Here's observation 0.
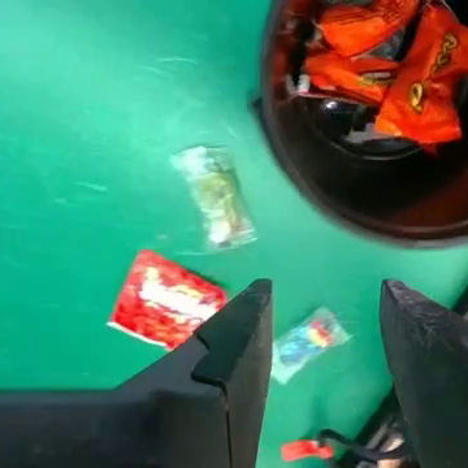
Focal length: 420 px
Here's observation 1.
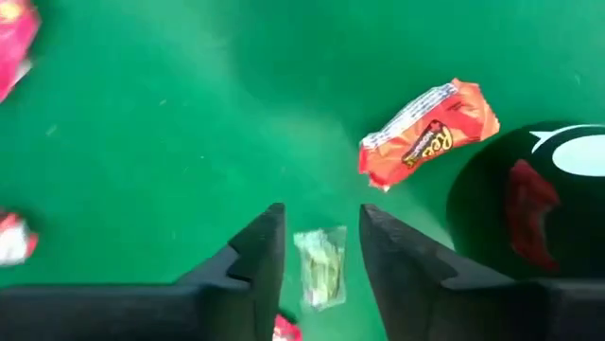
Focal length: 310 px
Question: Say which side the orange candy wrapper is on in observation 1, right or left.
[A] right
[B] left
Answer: A

